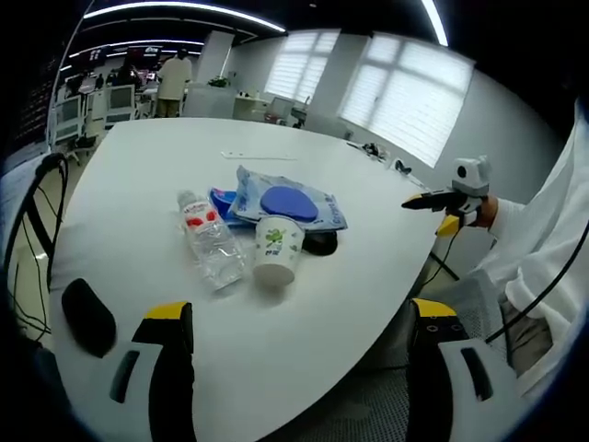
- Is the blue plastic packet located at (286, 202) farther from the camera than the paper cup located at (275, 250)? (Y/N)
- Y.
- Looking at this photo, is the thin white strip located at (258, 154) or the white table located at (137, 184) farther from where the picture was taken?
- The thin white strip.
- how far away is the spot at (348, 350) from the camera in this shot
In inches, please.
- 8.0 in.
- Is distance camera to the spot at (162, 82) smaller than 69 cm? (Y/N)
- N.
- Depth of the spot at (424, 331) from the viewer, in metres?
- 0.066 m.
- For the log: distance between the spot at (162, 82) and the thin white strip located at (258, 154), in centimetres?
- 239.5 cm.
